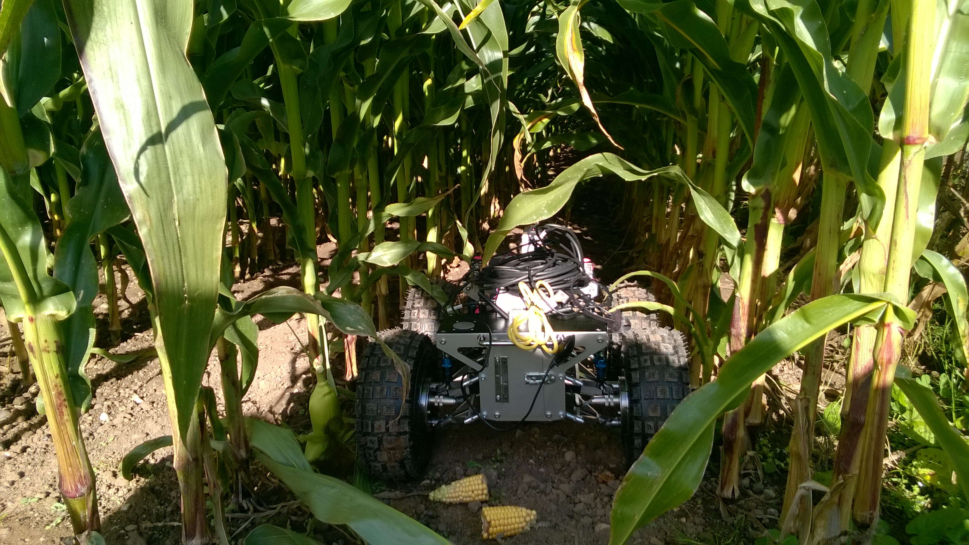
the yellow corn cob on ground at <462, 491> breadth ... 36 mm
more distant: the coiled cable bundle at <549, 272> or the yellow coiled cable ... the coiled cable bundle
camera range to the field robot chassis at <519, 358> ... 1076 mm
